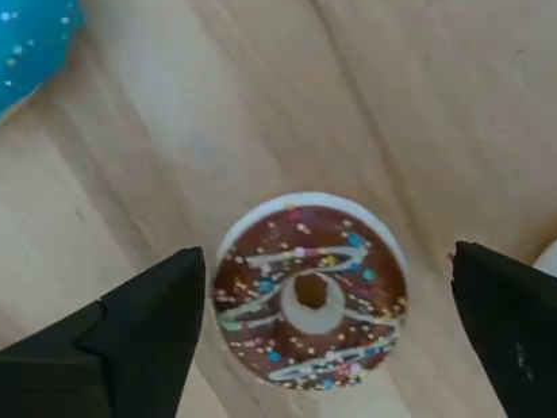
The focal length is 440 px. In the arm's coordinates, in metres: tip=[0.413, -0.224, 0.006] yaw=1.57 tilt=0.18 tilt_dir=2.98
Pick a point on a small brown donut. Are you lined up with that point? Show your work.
Small brown donut: pixel (310, 294)
Where the gripper would land: (325, 255)
Gap right in the picture: about -0.004 m
Gap up in the picture: about -0.007 m
Picture right, in the arm's axes = (cos(yaw), sin(yaw)) = (cos(1.57), sin(1.57)) = (0.001, 1.000)
Picture up, in the arm's axes = (-sin(yaw), cos(yaw)) = (-1.000, 0.001)
Move = gap right * picture right + gap up * picture up = -0.004 * (0.001, 1.000) + (-0.007) * (-1.000, 0.001) = (0.007, -0.004) m
Target = tip + move = (0.413, -0.224) + (0.007, -0.004) = (0.420, -0.228) m
Distance to move = sqrt(0.007^2 + (-0.004)^2) = 0.008 m
Lined up (within 0.02 m)? 0.008 < 0.02, so yes
